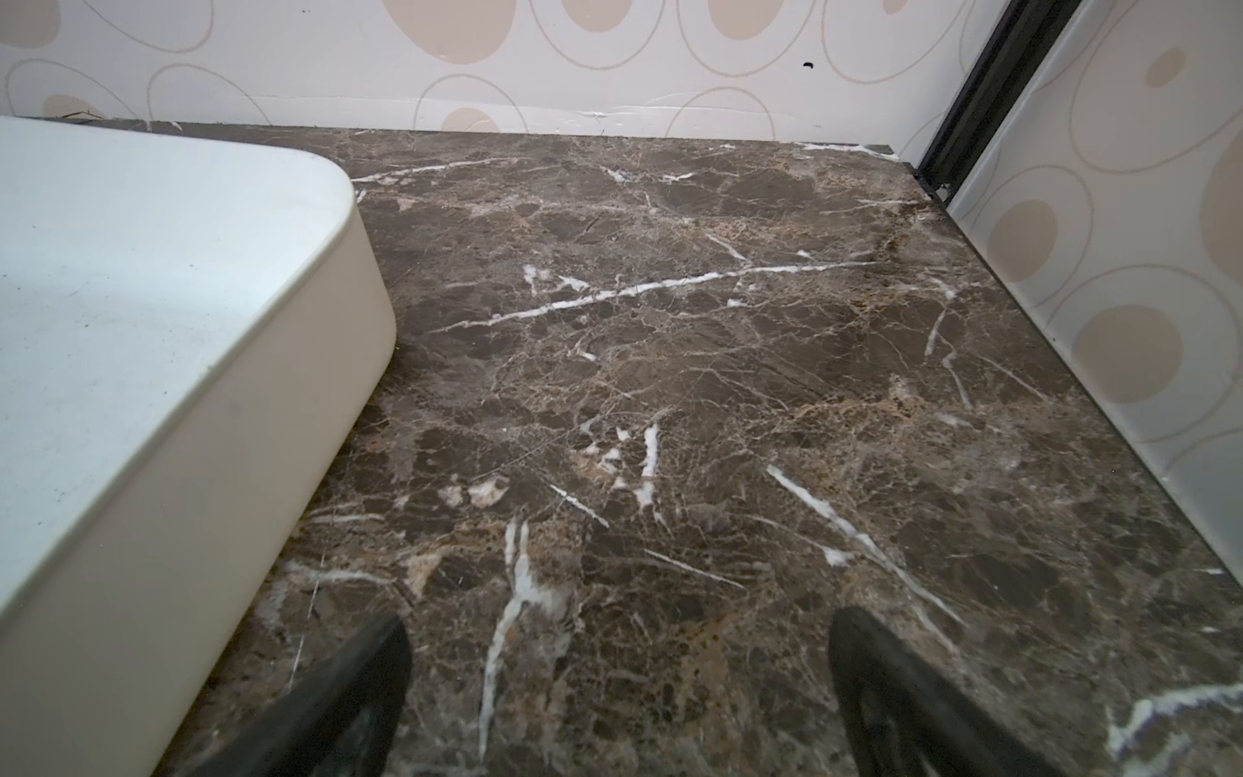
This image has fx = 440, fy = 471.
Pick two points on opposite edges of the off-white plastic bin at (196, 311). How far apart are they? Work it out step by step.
True span ≈ 20.2 cm
Opposite edges: (197, 139), (197, 691)
Apparent span = 691 − 139 = 552 px
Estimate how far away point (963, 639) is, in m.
0.16
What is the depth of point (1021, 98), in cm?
34.0
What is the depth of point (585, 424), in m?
0.20
